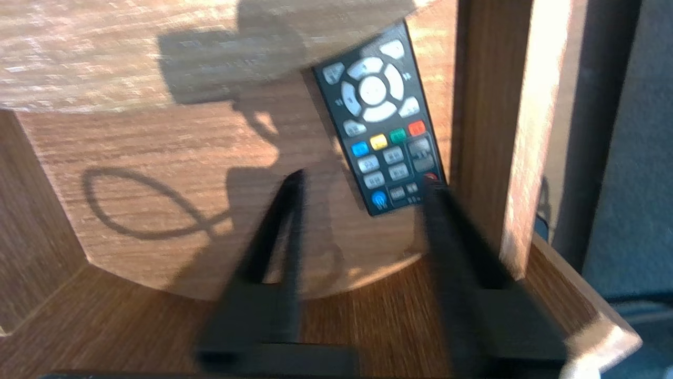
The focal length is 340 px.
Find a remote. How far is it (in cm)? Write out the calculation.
Position in the image: (380, 121)
Edge pixels: (338, 139), (427, 105)
Span in the image = sqrt((427 - 338)^2 + (139 - 105)^2) = 95 px
Physical span: about 4.9 cm
Depth = focal length * physical span / span in the image = 340 * 4.9 / 95 = 17.5 cm
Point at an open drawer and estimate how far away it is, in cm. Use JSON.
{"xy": [131, 158], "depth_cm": 20.4}
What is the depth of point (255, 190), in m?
0.21
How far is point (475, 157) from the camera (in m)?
0.18
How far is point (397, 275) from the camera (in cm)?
22.6
